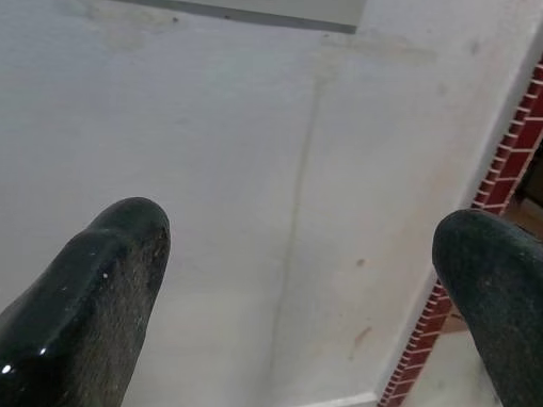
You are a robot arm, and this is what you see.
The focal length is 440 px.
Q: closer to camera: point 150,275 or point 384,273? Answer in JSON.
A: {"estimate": "point 150,275"}
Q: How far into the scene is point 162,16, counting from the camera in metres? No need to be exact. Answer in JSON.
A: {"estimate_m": 0.46}
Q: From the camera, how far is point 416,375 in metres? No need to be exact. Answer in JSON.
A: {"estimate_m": 0.98}
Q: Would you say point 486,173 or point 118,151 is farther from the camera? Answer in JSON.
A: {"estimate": "point 486,173"}
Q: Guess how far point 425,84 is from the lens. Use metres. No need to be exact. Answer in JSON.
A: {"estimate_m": 0.60}
